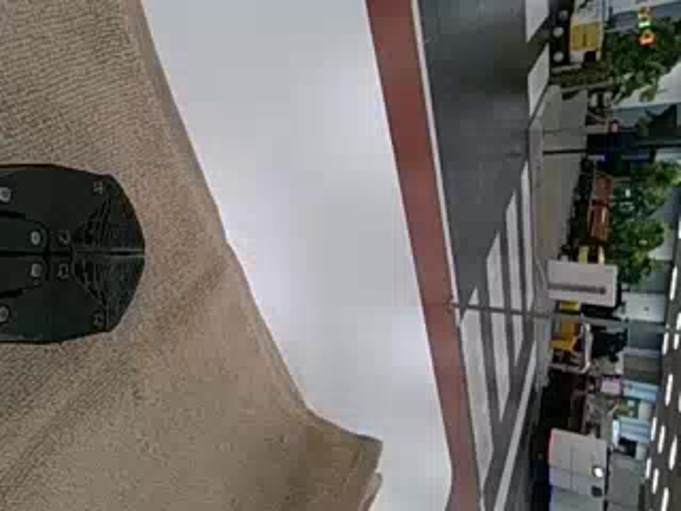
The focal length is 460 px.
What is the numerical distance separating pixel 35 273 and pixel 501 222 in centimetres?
512.2

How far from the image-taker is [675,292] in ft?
35.479

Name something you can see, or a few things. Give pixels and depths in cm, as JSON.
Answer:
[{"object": "flat towel cloth", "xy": [177, 392], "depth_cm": 21.8}]

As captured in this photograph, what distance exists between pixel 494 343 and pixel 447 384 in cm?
146.9

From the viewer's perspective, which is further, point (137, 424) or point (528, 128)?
point (528, 128)

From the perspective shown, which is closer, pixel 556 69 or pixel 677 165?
pixel 556 69

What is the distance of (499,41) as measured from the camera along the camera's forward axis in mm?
4548

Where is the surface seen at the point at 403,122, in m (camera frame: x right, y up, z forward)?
(0.352, 0.763, 2.680)

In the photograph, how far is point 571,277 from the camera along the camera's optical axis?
23.467ft

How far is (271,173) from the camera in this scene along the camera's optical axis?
309 millimetres

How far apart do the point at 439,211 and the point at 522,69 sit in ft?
10.963

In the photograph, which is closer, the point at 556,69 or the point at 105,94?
the point at 105,94

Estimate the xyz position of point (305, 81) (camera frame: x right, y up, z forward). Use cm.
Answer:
(-2.6, 12.8, 33.7)

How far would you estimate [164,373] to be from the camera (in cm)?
21.1

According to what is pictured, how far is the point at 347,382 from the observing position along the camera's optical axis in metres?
0.421

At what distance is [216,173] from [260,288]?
0.273 ft

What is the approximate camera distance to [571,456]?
747.6cm

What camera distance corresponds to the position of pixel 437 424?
2.170 feet
